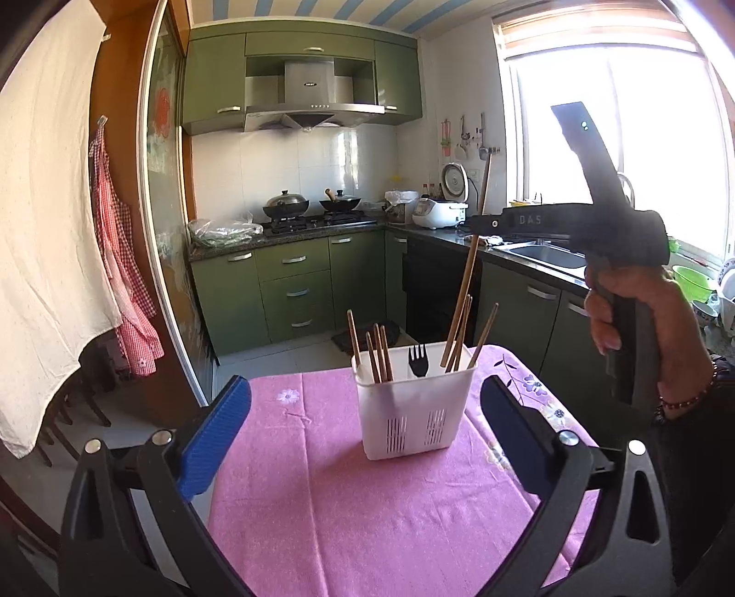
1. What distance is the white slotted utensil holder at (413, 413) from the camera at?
32.1 centimetres.
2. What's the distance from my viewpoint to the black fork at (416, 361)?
35.5 centimetres.
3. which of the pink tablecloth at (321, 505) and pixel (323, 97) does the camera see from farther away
Pixel (323, 97).
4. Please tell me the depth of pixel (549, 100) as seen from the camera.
109.3 centimetres.
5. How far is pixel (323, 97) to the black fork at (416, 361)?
197.5 centimetres.
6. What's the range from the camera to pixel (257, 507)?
28.0 centimetres.
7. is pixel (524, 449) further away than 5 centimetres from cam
Yes.
